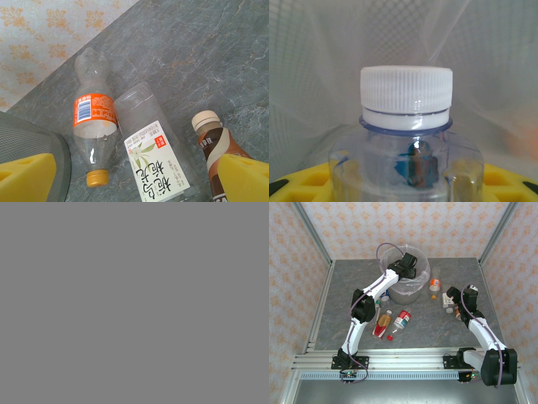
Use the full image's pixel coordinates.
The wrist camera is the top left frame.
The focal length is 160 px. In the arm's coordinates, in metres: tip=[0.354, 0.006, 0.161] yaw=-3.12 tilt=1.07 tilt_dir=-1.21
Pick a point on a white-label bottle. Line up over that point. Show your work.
White-label bottle: pixel (151, 143)
Where the gripper would land: (185, 175)
Error right in the image ≈ -0.035 m
Error up in the image ≈ 0.036 m
Image right, in the arm's axes = (cos(yaw), sin(yaw)) = (cos(-3.12), sin(-3.12)) = (-1.000, -0.022)
Image up, in the arm's axes = (-sin(yaw), cos(yaw)) = (0.022, -1.000)
Move = error right * image right + error up * image up = -0.035 * (-1.000, -0.022) + 0.036 * (0.022, -1.000) = (0.036, -0.035) m
Target = tip + move = (0.354, 0.006) + (0.036, -0.035) = (0.390, -0.029) m
Distance to move = sqrt(0.036^2 + (-0.035)^2) = 0.050 m
Lined up before moving (within 0.02 m)? 0.050 >= 0.02, so no
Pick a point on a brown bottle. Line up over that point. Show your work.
Brown bottle: pixel (214, 147)
Where the gripper would land: (185, 175)
Error right in the image ≈ 0.031 m
Error up in the image ≈ 0.026 m
Image right, in the arm's axes = (cos(yaw), sin(yaw)) = (cos(-3.12), sin(-3.12)) = (-1.000, -0.022)
Image up, in the arm's axes = (-sin(yaw), cos(yaw)) = (0.022, -1.000)
Move = error right * image right + error up * image up = 0.031 * (-1.000, -0.022) + 0.026 * (0.022, -1.000) = (-0.030, -0.027) m
Target = tip + move = (0.354, 0.006) + (-0.030, -0.027) = (0.324, -0.021) m
Distance to move = sqrt((-0.030)^2 + (-0.027)^2) = 0.040 m
Lined up before moving (within 0.02 m)? 0.040 >= 0.02, so no
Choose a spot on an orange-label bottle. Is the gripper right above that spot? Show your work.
Orange-label bottle: pixel (94, 126)
Where the gripper would land: (185, 175)
Error right in the image ≈ -0.120 m
Error up in the image ≈ 0.069 m
Image right, in the arm's axes = (cos(yaw), sin(yaw)) = (cos(-3.12), sin(-3.12)) = (-1.000, -0.022)
Image up, in the arm's axes = (-sin(yaw), cos(yaw)) = (0.022, -1.000)
Move = error right * image right + error up * image up = -0.120 * (-1.000, -0.022) + 0.069 * (0.022, -1.000) = (0.122, -0.066) m
Target = tip + move = (0.354, 0.006) + (0.122, -0.066) = (0.476, -0.060) m
Distance to move = sqrt(0.122^2 + (-0.066)^2) = 0.139 m
Lined up (within 0.02 m)? 0.139 >= 0.02, so no
